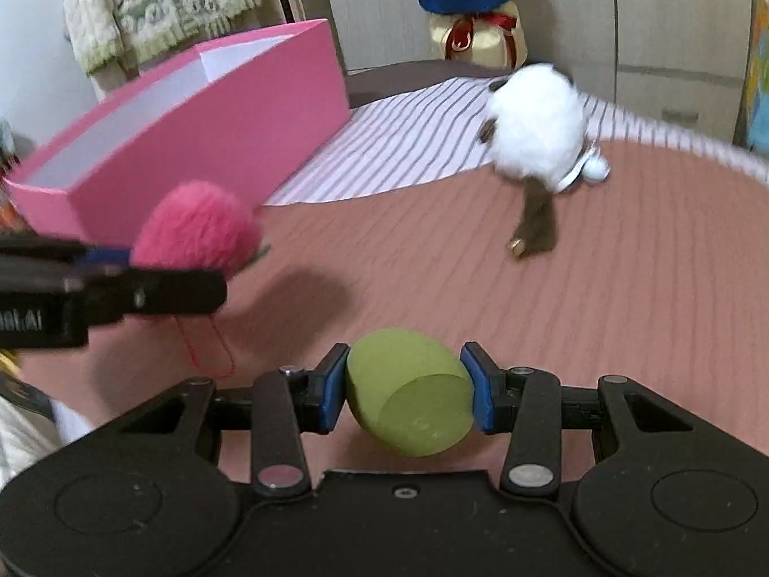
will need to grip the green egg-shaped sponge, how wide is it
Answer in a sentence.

My estimate is 0.034 m.

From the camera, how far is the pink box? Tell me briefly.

Maybe 0.283 m.

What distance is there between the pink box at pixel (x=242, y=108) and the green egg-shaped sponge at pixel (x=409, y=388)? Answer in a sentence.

That's roughly 0.258 m.

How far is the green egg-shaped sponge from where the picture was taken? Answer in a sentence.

I'd say 0.104 m.

